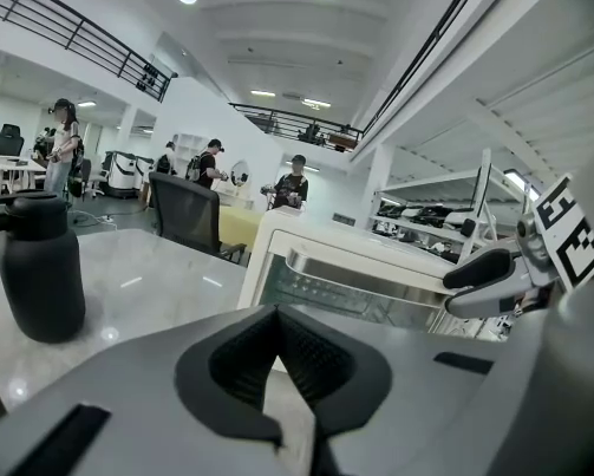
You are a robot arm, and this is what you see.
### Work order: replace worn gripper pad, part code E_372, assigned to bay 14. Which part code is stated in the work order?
The part code stated in the work order is E_372.

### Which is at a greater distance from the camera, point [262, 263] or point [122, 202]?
point [122, 202]

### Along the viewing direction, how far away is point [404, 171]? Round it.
12 ft

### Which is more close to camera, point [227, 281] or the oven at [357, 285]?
the oven at [357, 285]

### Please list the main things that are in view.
Bottle, chair, white appliance, table, people, shelves, railings, grippers

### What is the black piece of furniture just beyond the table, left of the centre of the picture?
An office chair

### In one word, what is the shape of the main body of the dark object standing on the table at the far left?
Cylindrical

